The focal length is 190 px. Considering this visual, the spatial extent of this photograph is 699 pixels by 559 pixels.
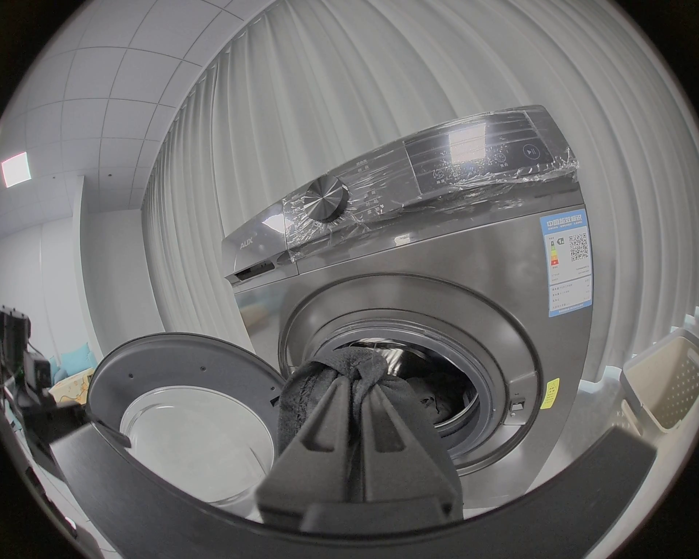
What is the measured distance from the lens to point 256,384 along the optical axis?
0.954 ft

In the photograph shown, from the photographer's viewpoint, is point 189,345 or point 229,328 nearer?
point 189,345

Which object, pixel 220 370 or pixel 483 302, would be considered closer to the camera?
pixel 483 302

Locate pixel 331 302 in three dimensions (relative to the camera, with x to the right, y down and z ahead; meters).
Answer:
(-0.028, 0.034, 0.274)

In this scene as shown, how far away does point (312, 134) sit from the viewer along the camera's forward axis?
0.709 m

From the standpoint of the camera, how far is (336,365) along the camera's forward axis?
3.56 inches

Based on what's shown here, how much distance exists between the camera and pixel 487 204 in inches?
6.18

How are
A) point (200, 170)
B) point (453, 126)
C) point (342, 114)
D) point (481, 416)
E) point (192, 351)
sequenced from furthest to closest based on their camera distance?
point (200, 170)
point (342, 114)
point (192, 351)
point (481, 416)
point (453, 126)

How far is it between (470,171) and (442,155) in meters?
0.035

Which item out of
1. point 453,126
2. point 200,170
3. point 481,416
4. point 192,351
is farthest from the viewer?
point 200,170

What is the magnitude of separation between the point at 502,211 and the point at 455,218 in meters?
0.051

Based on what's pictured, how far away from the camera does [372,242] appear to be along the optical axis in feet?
0.718

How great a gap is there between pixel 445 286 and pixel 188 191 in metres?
1.850

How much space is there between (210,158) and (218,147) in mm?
123

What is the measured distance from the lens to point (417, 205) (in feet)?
0.602

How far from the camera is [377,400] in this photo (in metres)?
0.071

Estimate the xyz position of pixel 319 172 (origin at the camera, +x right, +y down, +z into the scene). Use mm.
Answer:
(-132, -457, 733)

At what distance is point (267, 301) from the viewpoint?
0.328 metres

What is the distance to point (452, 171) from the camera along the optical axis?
0.162 meters

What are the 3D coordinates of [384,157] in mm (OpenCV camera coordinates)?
(40, -142, 195)

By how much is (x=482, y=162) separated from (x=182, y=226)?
1984 millimetres

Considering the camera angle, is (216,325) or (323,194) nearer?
(323,194)

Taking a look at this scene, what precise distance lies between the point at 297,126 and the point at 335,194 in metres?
0.780
